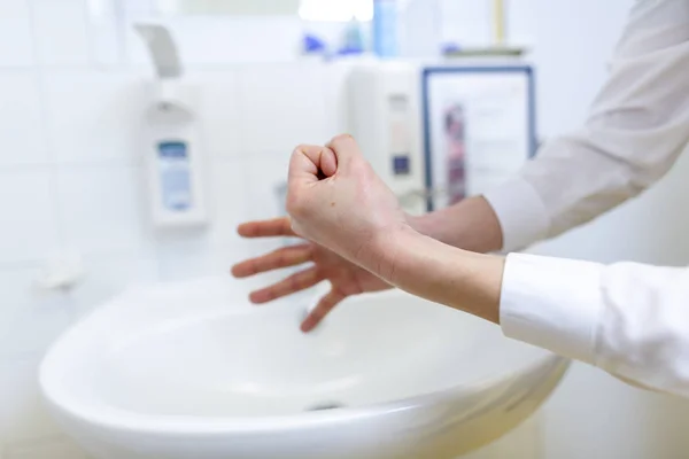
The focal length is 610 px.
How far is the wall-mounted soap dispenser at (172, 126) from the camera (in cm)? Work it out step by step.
Opposite edges: (161, 24), (175, 228)
Actual size ≈ 29.2 cm
Size in pixels = √((175 − 161)² + (228 − 24)²) = 204 px
Distance from the camera = focal length × actual size / size in pixels = 610 × 29.2 / 204 = 87.3 cm
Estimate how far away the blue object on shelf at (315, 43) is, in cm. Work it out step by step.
Opposite edges: (302, 45), (325, 45)
Actual size ≈ 3.5 cm
Size in pixels = 325 − 302 = 23 px
Distance from the camera = focal length × actual size / size in pixels = 610 × 3.5 / 23 = 92.8 cm
